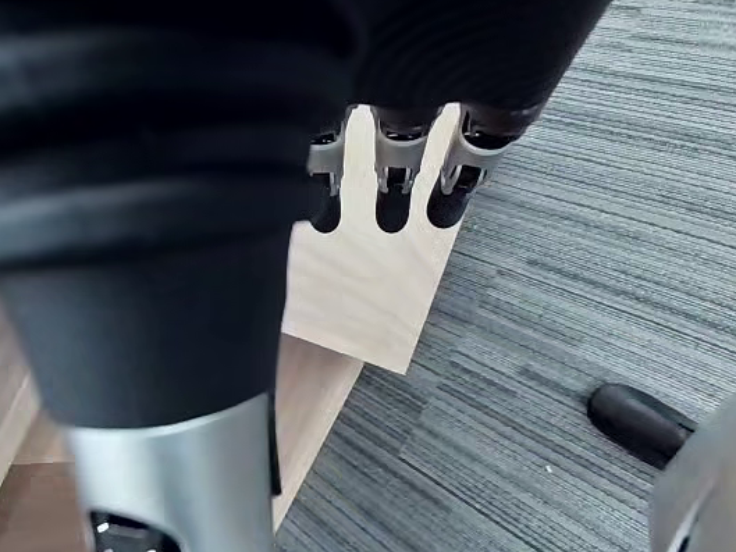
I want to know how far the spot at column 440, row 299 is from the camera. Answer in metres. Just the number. 0.688
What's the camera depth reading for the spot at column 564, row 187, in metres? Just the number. 0.670
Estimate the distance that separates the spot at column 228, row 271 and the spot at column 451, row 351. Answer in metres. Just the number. 0.629
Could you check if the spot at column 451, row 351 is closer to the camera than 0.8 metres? Yep.
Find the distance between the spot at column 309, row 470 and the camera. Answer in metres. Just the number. 0.674
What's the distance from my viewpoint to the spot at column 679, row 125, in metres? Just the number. 0.635
